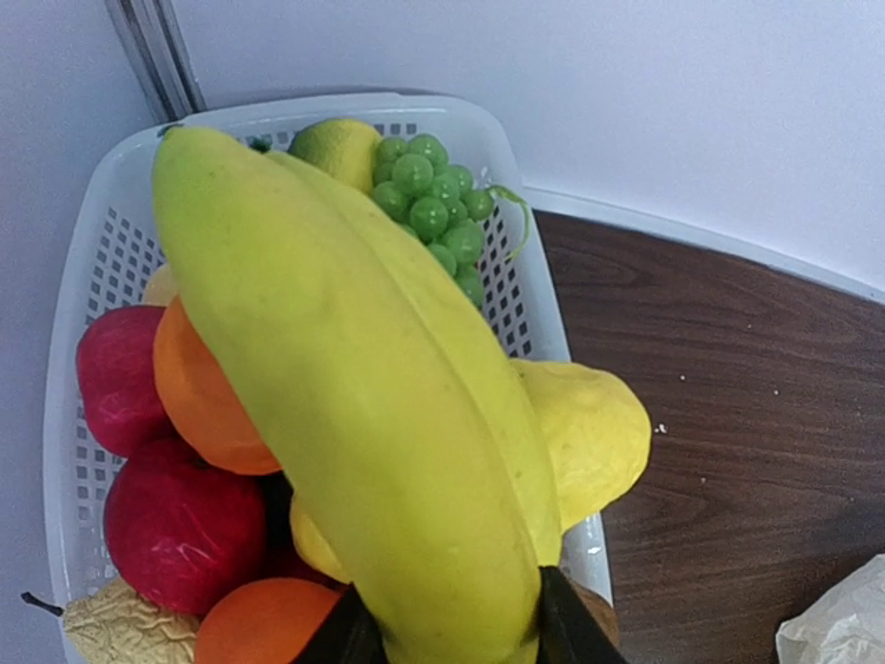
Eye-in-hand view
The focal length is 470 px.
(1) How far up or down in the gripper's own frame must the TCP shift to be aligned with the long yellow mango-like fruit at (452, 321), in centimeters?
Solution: Move the gripper 5.7 cm up.
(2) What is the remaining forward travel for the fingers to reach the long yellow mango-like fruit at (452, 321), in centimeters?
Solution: Around 1.4 cm forward.
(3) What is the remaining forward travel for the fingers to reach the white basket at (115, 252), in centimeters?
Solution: Around 16.9 cm forward.
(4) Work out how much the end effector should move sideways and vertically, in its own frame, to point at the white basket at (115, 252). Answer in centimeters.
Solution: Shift 21.1 cm to the left and 4.4 cm up.
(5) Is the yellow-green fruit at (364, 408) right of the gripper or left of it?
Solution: Should be left.
